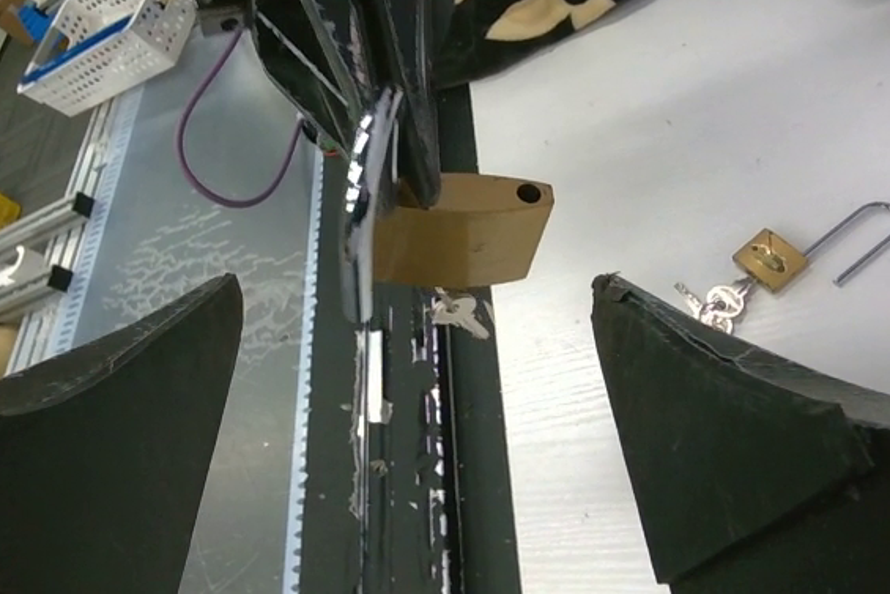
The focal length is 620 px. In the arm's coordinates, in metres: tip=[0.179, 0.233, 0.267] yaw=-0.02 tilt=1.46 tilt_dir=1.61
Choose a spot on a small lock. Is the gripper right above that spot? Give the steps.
Small lock: at (767, 259)
Spot straight below the gripper: (644, 462)
Error right in the image ~ 0.090 m
Error up in the image ~ 0.099 m
Image right, in the arm's axes = (cos(yaw), sin(yaw)) = (cos(-0.02), sin(-0.02)) = (1.000, -0.020)
Image up, in the arm's axes = (-sin(yaw), cos(yaw)) = (0.020, 1.000)
Move = error right * image right + error up * image up = 0.090 * (1.000, -0.020) + 0.099 * (0.020, 1.000) = (0.092, 0.097) m
Target = tip + move = (0.179, 0.233) + (0.092, 0.097) = (0.271, 0.330) m
Distance to move = sqrt(0.092**2 + 0.097**2) = 0.134 m
Lined up (within 0.02 m)? 0.134 >= 0.02, so no
